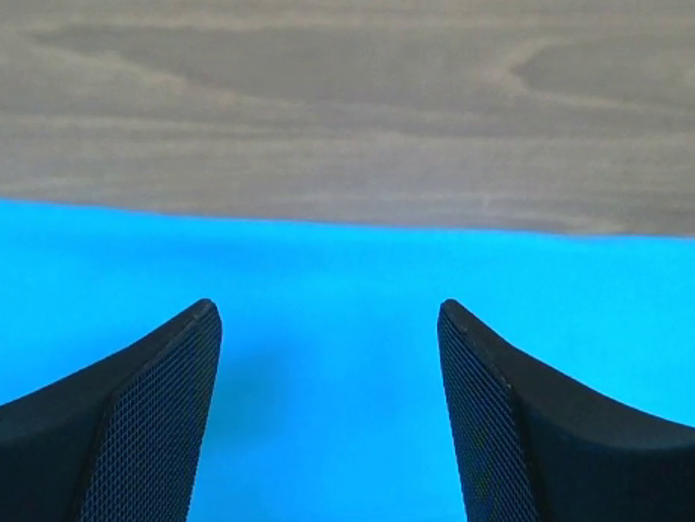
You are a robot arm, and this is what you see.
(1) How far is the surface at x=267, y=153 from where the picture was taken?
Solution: 21.6 cm.
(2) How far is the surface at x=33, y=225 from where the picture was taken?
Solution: 18.9 cm.
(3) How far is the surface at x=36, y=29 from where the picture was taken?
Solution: 19.8 cm.
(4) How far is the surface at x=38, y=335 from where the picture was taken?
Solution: 18.5 cm.
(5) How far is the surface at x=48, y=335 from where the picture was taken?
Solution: 18.6 cm.
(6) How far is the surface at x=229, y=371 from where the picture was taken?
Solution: 20.1 cm.
